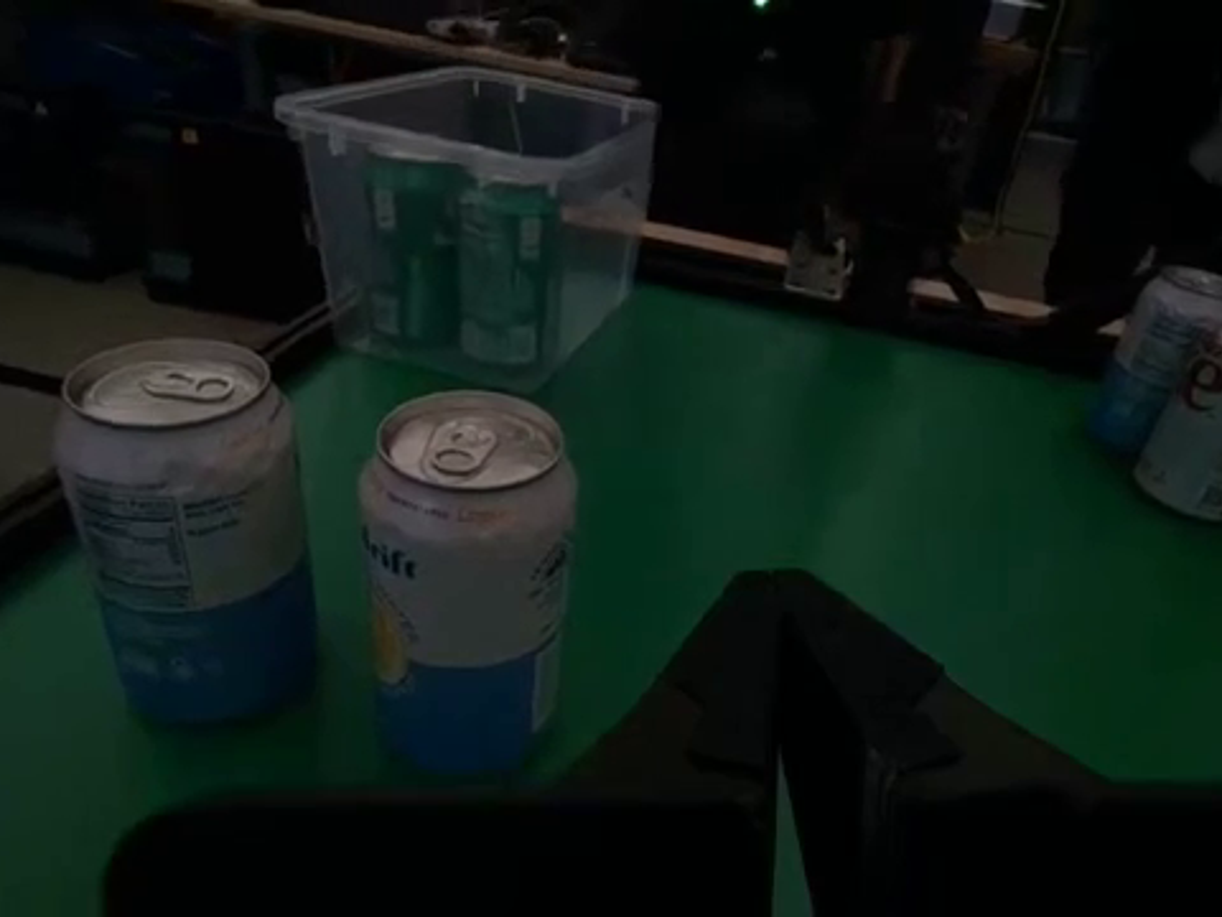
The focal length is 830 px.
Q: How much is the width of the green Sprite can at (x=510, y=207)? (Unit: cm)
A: Roughly 6.1cm.
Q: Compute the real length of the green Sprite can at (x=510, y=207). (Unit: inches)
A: Roughly 4.4in.
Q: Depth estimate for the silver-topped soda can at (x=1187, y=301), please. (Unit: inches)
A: Roughly 20.6in.
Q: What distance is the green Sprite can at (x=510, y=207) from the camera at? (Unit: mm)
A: Roughly 472mm.
